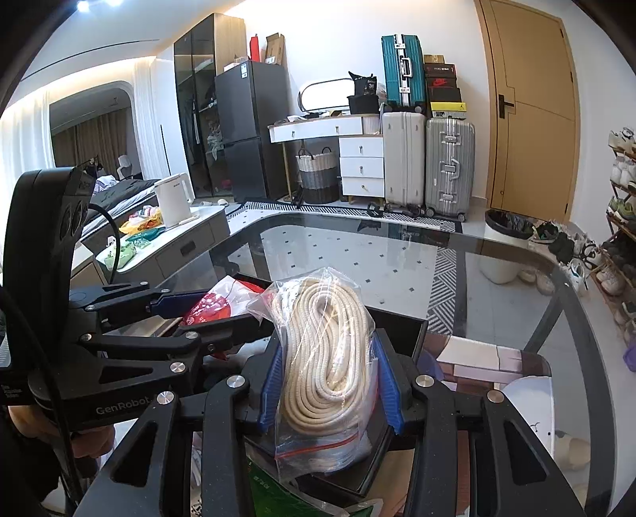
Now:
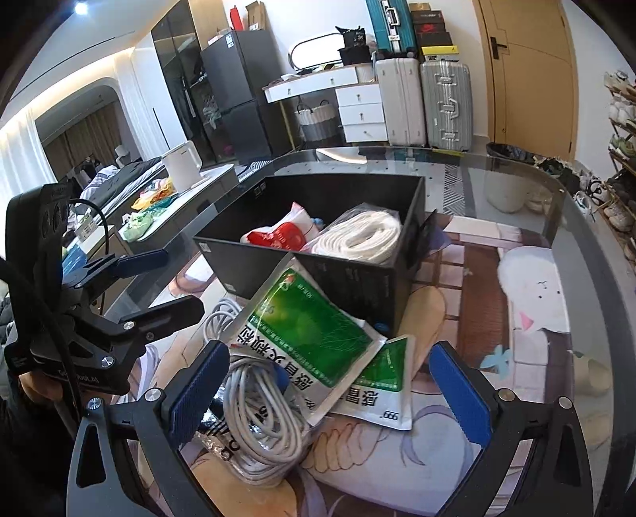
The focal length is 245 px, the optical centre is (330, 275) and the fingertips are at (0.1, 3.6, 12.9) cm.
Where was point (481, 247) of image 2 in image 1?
[478, 384]
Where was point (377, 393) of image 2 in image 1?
out of view
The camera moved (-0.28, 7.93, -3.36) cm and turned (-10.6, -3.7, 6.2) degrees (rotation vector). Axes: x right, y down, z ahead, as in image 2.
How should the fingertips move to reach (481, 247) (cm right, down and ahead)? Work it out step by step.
In image 1: (478, 384)
Lens distortion: too large to triangulate
Depth by eye ≈ 21.6 cm
Right of the camera ≈ 15.7 cm
Down from the camera ≈ -2.9 cm
Offset = (right, down, depth) - fingertips = (15.7, -2.9, 21.6) - (0.1, 3.6, 12.9) = (15.6, -6.5, 8.7) cm
Between the fingers? no
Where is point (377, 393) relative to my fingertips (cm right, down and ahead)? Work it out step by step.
In image 1: out of view, so can't triangulate
Depth by eye ≈ 13.6 cm
Right of the camera ≈ 2.9 cm
Down from the camera ≈ 7.2 cm
Offset = (right, down, depth) - fingertips = (2.9, 7.2, 13.6) - (0.1, 3.6, 12.9) = (2.8, 3.6, 0.7) cm
Between the fingers? no
